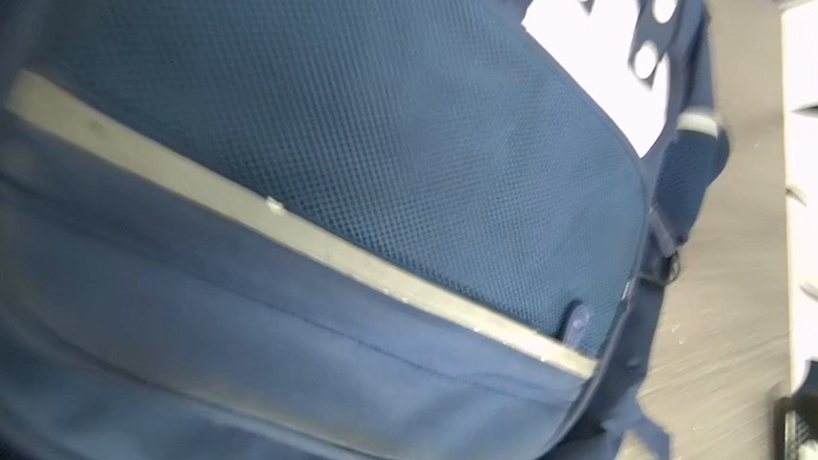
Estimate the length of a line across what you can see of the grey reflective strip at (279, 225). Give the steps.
Real span ≈ 19.6 cm
Edges: (12, 88), (566, 372)
Span in pixels = √((566 − 12)² + (372 − 88)²) = 623 px
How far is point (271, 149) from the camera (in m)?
0.124
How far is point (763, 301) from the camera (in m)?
0.544
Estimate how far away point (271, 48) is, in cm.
12.5
